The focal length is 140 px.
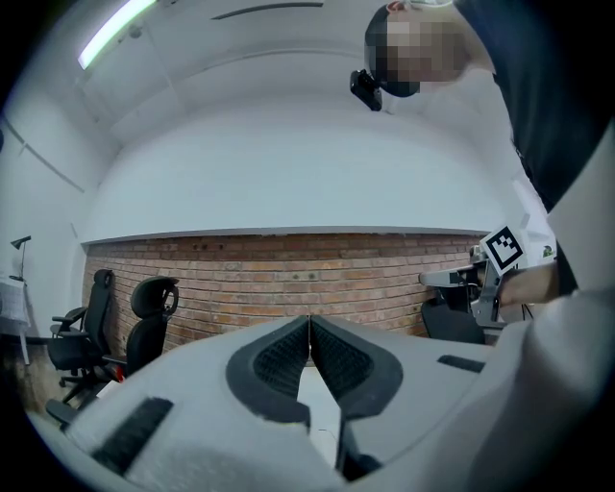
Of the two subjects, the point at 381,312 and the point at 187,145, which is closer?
the point at 381,312

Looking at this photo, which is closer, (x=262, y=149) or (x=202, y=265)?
(x=202, y=265)

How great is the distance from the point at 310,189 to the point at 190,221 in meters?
0.71

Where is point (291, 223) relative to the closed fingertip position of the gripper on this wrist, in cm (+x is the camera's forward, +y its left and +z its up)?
(58.8, 8.7, 16.0)

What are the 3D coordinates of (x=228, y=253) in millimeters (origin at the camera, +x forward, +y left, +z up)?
(793, 471, -48)

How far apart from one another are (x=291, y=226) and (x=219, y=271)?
50.3cm

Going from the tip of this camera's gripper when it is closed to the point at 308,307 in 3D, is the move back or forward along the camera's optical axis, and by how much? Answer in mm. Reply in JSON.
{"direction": "forward", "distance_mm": 604}

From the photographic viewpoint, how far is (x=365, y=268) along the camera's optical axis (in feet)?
2.56

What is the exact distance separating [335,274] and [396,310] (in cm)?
41.7

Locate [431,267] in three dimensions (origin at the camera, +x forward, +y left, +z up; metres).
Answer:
(0.789, -0.829, -0.151)

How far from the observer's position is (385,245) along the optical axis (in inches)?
32.53

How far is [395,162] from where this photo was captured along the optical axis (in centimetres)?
85.4

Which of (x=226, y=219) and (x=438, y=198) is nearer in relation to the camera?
(x=226, y=219)

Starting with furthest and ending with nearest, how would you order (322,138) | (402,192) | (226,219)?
(322,138)
(402,192)
(226,219)

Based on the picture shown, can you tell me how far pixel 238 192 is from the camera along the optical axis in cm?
74.8

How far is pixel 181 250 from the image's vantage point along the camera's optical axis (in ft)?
2.59

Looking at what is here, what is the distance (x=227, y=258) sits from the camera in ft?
2.58

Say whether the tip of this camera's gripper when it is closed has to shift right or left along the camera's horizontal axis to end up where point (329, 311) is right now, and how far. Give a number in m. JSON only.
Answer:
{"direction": "right", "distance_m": 0.102}

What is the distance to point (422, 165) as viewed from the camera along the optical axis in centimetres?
87.5

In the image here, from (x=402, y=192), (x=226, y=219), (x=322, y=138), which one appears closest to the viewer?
(x=226, y=219)

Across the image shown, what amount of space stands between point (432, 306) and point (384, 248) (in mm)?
440

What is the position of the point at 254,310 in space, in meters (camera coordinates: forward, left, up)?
(0.702, 0.284, -0.349)

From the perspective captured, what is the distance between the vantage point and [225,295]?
2.364 ft

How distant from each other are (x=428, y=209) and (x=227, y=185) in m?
1.25

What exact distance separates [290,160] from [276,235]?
0.47 metres

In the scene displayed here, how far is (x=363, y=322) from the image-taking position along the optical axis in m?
0.69

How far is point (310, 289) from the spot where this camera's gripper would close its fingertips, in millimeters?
659
